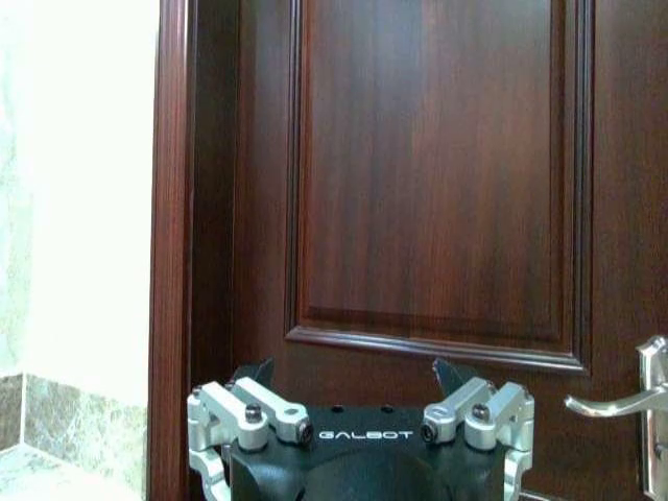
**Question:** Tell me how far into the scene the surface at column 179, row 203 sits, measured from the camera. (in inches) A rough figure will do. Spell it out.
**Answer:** Twenty-one inches.

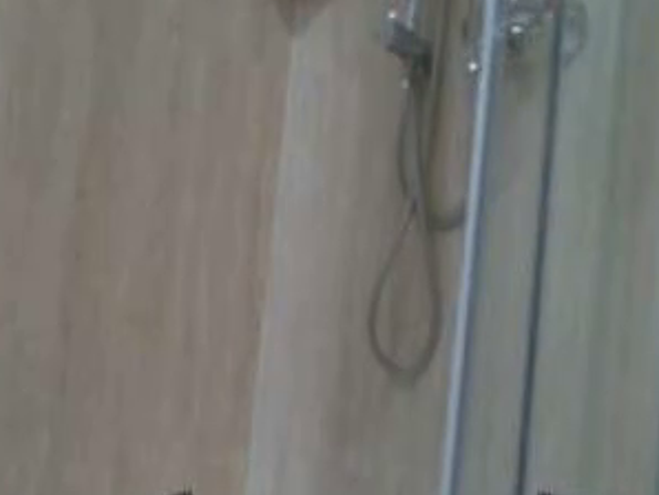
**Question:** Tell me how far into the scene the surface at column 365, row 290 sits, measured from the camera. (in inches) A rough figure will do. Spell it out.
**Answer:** Fifty-one inches.

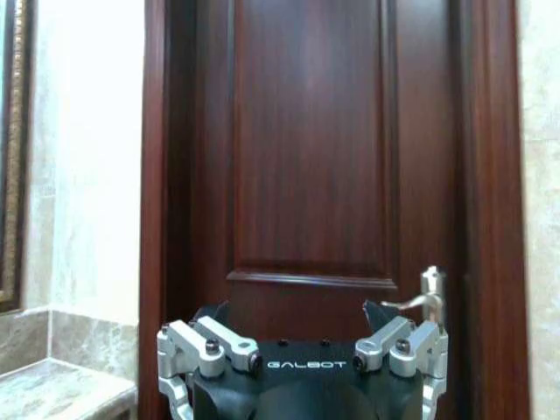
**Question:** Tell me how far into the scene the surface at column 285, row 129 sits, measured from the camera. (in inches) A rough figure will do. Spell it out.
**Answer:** Twenty-eight inches.

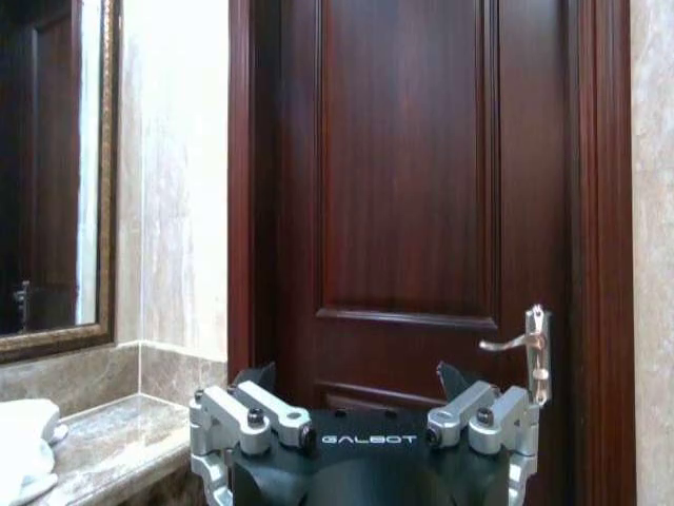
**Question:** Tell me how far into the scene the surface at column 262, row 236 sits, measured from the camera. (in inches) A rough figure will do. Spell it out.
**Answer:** Thirty-four inches.

